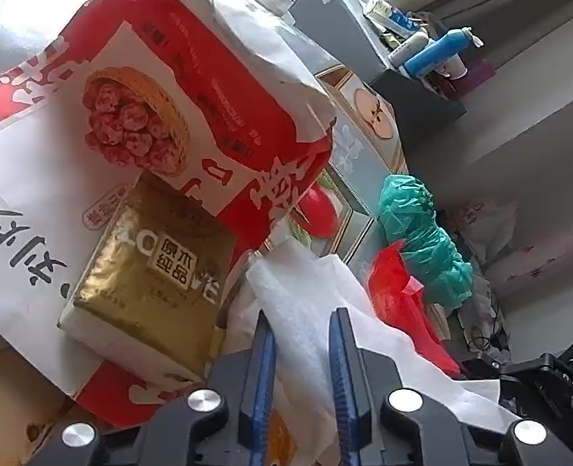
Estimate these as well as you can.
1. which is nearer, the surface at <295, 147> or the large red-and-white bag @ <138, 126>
the surface at <295, 147>
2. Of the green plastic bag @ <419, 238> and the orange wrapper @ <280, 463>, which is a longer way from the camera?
the green plastic bag
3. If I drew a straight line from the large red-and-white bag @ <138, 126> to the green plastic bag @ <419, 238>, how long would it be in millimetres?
215 millimeters
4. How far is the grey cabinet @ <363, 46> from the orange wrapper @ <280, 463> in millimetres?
896 millimeters
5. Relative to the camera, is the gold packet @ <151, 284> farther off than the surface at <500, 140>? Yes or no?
no
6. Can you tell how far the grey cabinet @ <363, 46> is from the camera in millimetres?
864 millimeters
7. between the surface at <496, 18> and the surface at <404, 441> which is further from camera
the surface at <496, 18>
